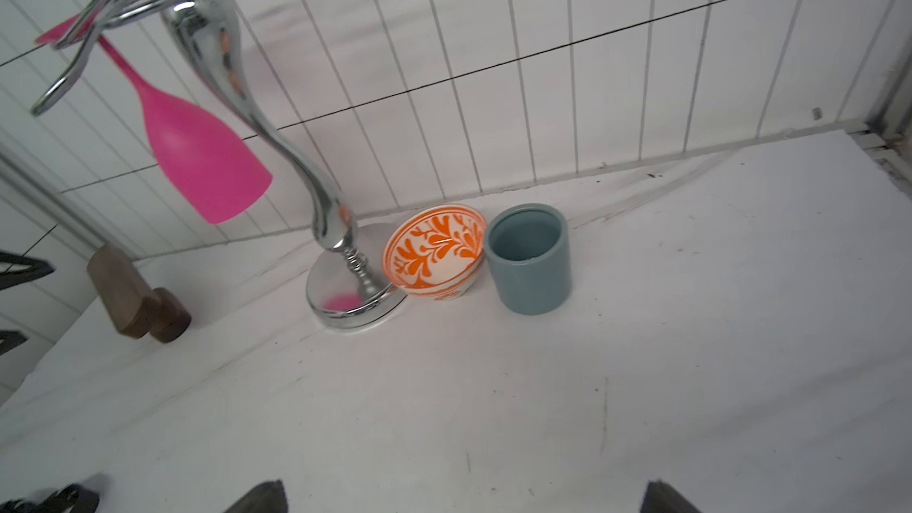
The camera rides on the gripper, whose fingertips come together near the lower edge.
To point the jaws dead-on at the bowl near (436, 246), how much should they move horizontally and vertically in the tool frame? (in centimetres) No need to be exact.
Left by 3 cm, down by 5 cm
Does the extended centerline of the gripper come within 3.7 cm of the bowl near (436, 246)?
No
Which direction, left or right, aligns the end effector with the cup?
Right
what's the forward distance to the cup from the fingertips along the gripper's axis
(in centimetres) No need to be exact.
28 cm
